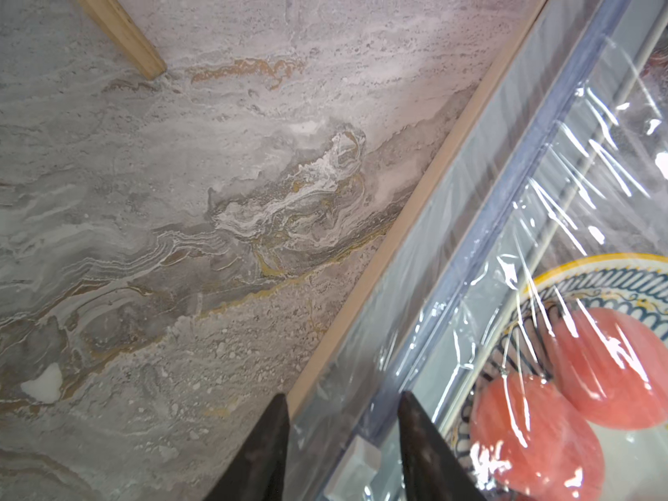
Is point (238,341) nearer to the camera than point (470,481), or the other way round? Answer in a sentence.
Comparing point (470,481) and point (238,341), the smaller distance from the camera belongs to point (470,481).

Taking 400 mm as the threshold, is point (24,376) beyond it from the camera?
No.

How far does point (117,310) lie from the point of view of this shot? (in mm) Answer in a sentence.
Along the camera's viewing axis, point (117,310) is 165 mm out.

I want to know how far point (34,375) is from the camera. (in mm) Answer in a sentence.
The distance from the camera to point (34,375) is 162 mm.

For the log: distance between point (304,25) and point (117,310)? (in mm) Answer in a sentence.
Point (304,25) and point (117,310) are 200 mm apart.

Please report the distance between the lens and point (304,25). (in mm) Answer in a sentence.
The distance from the camera to point (304,25) comes out to 183 mm.

